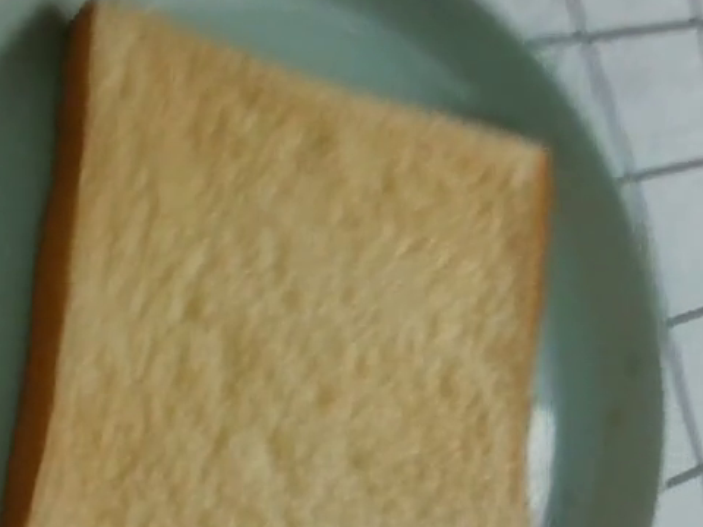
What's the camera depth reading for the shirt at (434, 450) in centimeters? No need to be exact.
This photo doesn't show any shirt.
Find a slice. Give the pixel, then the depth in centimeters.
(284, 341), 25cm
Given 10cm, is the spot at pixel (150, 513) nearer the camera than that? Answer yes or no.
no
